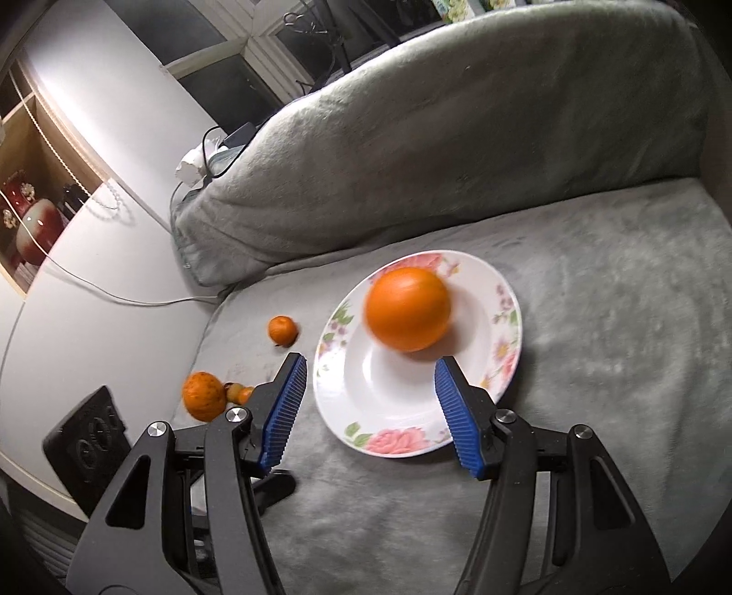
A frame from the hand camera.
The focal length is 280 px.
Question: From where this photo was taken, how far away is pixel (529, 396)? Answer in a sentence.
Answer: The depth of pixel (529, 396) is 15.8 centimeters.

Question: Estimate how far from the lens pixel (235, 418) is. Answer in a sentence.
Answer: Pixel (235, 418) lies at roughly 7.3 centimeters from the camera.

Question: Estimate how far from the lens pixel (556, 140) is. Answer in a sentence.
Answer: Measured from the camera, pixel (556, 140) is 18.7 centimeters away.

Question: Which is nearest the camera out of pixel (418, 154) and pixel (359, 243)? Answer in a sentence.
Answer: Between pixel (359, 243) and pixel (418, 154), the nearer to the camera turns out to be pixel (418, 154).

Question: For this image, determine the depth of pixel (468, 367). Answer in a sentence.
Answer: Pixel (468, 367) sits 19.1 centimeters from the camera.

Question: depth from camera for pixel (305, 116)
Answer in a sentence.
Answer: Looking through the camera, pixel (305, 116) is about 23.7 centimeters away.

Question: Give an estimate of the distance between pixel (305, 116) and pixel (235, 418). Answer in a sentence.
Answer: In the real scene, pixel (305, 116) and pixel (235, 418) are separated by 26.8 centimeters, point to point.

